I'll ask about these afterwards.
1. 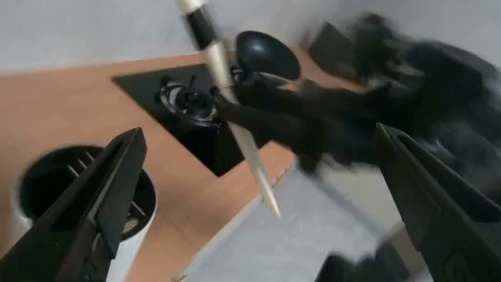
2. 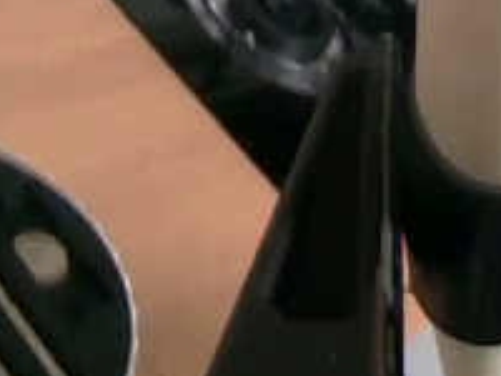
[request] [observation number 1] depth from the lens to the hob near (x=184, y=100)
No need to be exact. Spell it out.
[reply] Ninety-two centimetres.
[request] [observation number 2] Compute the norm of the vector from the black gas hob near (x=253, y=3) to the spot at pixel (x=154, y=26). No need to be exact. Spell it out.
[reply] Ten centimetres.
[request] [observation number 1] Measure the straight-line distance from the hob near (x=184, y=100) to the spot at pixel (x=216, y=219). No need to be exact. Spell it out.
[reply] Forty-one centimetres.
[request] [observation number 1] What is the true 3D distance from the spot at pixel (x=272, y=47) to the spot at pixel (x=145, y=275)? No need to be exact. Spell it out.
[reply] Ninety-seven centimetres.
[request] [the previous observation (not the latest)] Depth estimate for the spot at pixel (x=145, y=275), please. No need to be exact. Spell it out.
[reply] Forty-eight centimetres.
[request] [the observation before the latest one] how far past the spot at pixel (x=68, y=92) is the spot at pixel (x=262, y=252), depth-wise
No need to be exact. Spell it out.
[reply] One hundred five centimetres.
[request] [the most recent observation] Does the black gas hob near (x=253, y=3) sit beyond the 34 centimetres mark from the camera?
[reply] Yes.
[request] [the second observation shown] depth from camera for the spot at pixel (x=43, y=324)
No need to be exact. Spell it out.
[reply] Twenty-eight centimetres.
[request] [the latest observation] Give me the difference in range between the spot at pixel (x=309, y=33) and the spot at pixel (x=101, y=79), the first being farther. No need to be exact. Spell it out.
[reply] Eleven centimetres.
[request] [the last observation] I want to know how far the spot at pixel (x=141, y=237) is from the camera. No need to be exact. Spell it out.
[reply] Sixty centimetres.
